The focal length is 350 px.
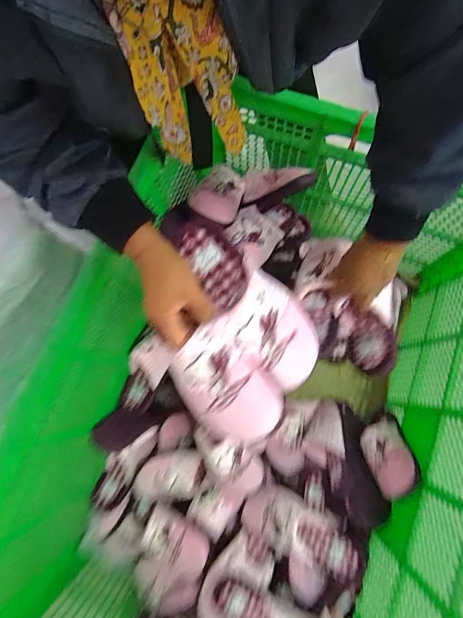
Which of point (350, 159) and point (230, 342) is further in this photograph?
point (350, 159)

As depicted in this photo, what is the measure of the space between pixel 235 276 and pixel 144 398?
45.6 centimetres

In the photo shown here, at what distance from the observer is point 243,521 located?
738 millimetres

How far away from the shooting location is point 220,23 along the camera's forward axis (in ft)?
0.784

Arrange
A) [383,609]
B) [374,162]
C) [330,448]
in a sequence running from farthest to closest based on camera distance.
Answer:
[330,448], [383,609], [374,162]

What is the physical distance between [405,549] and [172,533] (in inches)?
17.64

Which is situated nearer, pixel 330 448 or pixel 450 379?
pixel 450 379

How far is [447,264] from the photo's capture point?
0.848 meters

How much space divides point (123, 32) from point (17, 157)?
18.9cm

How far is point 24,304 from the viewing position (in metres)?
0.587

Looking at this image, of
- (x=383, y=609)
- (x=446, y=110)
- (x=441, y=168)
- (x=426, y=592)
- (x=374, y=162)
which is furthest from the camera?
(x=383, y=609)

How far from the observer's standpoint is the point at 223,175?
67.9 cm

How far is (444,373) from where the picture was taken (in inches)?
28.04

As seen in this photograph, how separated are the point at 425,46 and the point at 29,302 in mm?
621

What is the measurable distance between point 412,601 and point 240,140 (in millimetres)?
736

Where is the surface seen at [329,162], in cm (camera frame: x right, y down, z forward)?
(18.4, -27.6, 65.5)

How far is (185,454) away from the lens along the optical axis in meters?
0.785

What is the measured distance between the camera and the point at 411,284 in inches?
37.89

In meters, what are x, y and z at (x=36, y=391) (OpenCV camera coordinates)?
(-0.278, 0.117, 0.497)

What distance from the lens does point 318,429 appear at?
824mm

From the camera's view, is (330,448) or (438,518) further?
(330,448)

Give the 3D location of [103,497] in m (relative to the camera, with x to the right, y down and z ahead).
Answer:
(-0.290, 0.429, 0.793)

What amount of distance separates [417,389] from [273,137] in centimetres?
62.6
